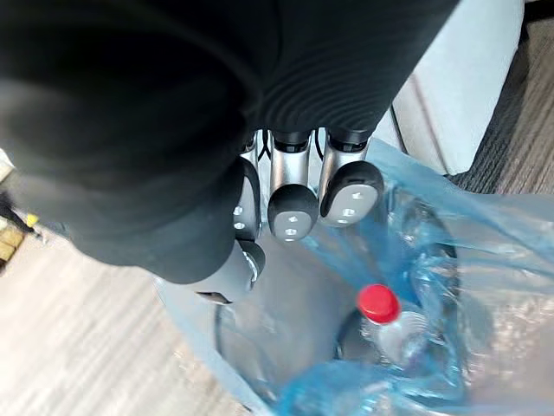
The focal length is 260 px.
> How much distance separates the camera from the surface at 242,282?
9.7 cm
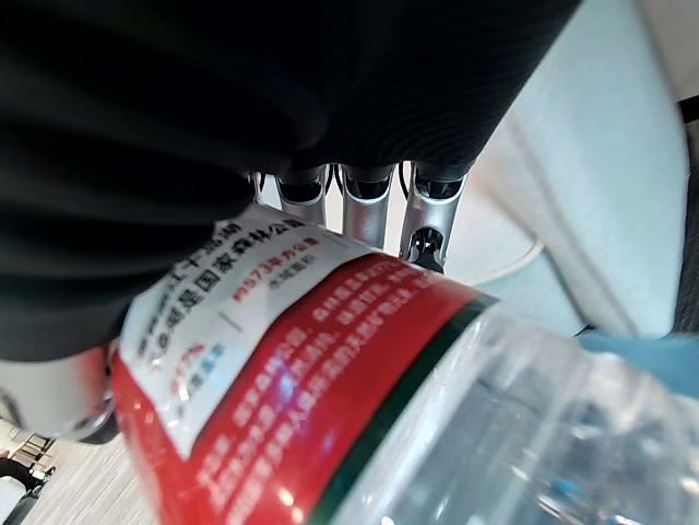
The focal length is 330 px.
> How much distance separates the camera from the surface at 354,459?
5.4 cm
